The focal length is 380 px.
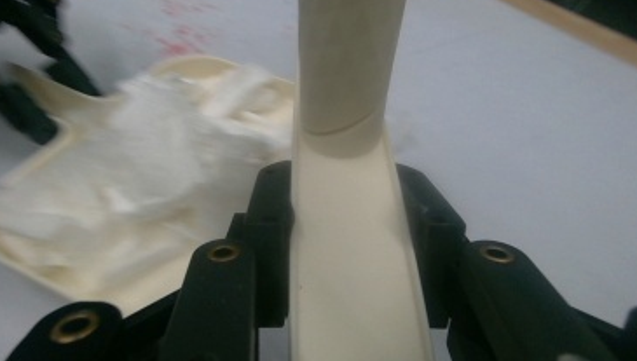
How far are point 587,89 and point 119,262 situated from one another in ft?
1.124

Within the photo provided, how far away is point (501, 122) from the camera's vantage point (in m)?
0.263

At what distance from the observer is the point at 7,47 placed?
286 millimetres

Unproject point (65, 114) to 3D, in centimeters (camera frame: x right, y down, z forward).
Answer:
(-15.4, -4.0, 22.4)

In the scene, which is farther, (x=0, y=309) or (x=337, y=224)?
(x=0, y=309)

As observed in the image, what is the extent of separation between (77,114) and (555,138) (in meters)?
0.305

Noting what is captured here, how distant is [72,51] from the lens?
0.287m

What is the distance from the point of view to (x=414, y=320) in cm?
7.3

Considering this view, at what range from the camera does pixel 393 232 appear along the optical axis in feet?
0.283

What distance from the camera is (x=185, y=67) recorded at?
28.0 centimetres

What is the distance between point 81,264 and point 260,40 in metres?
0.220

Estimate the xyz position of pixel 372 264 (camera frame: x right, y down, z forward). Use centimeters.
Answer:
(1.1, 1.8, 8.1)

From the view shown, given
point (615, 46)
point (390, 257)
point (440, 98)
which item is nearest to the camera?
point (390, 257)

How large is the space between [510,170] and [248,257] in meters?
0.209

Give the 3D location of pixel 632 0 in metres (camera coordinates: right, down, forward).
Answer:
(1.193, -0.684, 1.479)

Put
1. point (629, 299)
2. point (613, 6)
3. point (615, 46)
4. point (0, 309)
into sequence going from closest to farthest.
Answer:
point (0, 309) → point (629, 299) → point (615, 46) → point (613, 6)

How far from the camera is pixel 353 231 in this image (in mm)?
87

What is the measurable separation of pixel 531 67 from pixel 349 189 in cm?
29.1

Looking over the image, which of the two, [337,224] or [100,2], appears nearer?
[337,224]

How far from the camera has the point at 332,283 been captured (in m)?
0.078

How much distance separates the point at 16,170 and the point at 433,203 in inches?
9.07

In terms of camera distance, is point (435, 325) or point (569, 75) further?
point (569, 75)

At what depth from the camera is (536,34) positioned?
14.05 inches
